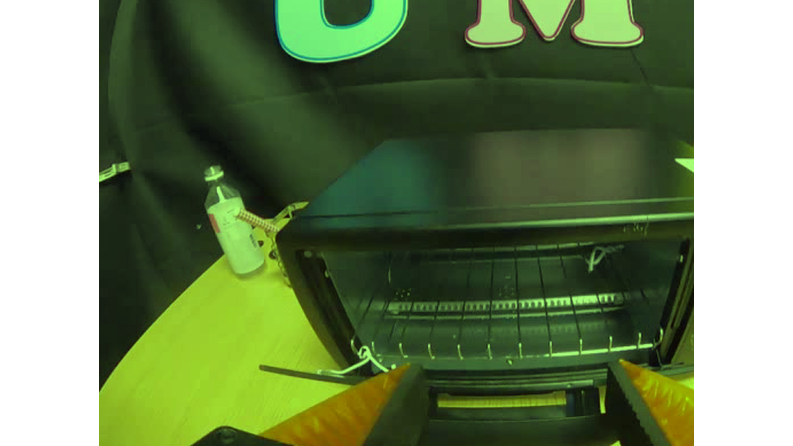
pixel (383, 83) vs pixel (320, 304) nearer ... pixel (320, 304)
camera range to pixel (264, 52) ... 69.7 cm
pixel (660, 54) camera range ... 53.9 cm
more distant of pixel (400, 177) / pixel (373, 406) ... pixel (400, 177)
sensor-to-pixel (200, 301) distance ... 53.4 cm
